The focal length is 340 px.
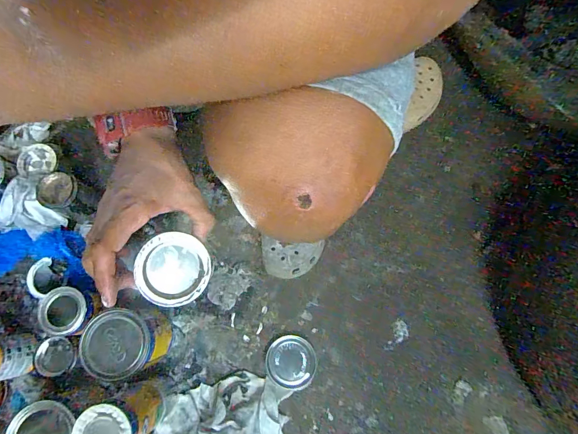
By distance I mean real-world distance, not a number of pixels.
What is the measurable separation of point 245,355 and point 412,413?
12.11 inches

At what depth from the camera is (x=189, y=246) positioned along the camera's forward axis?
340mm

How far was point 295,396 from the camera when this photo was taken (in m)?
0.599

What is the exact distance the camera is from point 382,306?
0.654m

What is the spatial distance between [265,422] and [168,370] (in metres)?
0.193

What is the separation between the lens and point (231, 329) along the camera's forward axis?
2.062 feet

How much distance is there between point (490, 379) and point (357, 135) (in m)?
0.611

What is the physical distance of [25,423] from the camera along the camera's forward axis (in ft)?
1.495

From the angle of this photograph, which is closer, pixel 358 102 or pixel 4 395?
pixel 358 102

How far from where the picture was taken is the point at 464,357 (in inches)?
24.73

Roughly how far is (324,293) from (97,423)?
406 millimetres

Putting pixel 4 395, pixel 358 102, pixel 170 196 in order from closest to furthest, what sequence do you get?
pixel 358 102, pixel 170 196, pixel 4 395

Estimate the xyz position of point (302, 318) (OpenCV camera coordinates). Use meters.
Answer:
(0.023, 0.189, 0.632)

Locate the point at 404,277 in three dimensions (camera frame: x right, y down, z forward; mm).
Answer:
(219, 116, 663)

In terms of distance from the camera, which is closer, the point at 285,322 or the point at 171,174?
the point at 171,174

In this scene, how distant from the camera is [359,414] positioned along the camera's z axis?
597 mm

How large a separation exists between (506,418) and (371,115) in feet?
2.086

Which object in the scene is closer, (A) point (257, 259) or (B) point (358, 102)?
(B) point (358, 102)

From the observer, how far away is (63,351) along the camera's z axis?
539 millimetres

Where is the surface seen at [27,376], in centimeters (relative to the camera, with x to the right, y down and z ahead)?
(-46.5, 28.3, 56.7)

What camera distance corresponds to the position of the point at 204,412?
1.886 feet

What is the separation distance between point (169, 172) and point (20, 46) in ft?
0.676

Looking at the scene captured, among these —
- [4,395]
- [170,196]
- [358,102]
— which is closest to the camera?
[358,102]
